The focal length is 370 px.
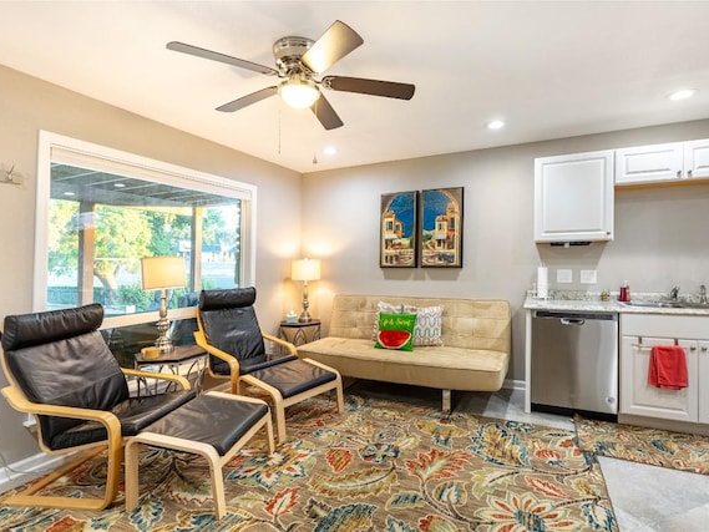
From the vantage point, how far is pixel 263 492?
213 cm

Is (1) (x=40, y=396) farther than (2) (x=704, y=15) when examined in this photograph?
Yes

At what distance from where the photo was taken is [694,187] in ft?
9.89

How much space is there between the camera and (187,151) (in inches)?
137

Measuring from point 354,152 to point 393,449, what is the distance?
291 centimetres

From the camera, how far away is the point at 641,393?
8.96 feet

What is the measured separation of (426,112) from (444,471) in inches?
102

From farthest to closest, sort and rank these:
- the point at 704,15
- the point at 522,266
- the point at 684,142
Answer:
the point at 522,266 > the point at 684,142 > the point at 704,15

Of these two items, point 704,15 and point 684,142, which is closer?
point 704,15

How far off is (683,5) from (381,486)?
2.92m

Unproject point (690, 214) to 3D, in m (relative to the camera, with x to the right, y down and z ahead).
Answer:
(2.86, -0.43, 3.03)

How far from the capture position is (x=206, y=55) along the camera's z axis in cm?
176

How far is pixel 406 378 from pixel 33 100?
3320mm

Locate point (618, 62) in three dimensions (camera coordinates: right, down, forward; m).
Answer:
(1.60, -1.23, 2.18)

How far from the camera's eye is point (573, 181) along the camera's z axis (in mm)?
3164

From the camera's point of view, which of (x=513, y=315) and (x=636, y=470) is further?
(x=513, y=315)

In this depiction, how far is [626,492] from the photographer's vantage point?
2.01 metres

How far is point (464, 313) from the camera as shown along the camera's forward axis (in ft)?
12.4

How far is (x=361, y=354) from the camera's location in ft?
11.3

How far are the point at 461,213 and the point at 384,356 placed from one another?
1.72 meters

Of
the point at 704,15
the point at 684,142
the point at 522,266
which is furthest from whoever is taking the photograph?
the point at 522,266

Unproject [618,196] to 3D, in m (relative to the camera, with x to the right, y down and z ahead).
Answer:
(2.39, -0.63, 3.26)

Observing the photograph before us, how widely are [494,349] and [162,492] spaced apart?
9.36 ft
